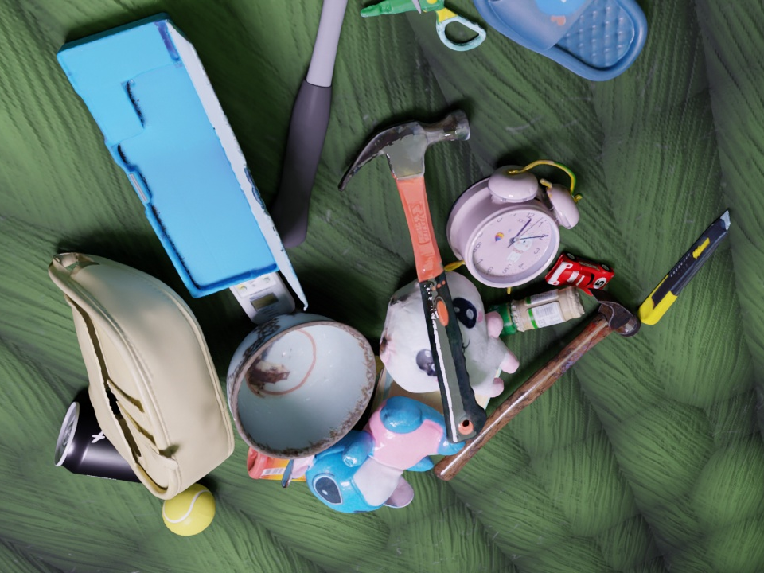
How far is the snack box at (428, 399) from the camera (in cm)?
93.4
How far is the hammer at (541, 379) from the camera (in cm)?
93.3
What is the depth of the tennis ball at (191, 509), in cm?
94.1
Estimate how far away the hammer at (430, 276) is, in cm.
72.6
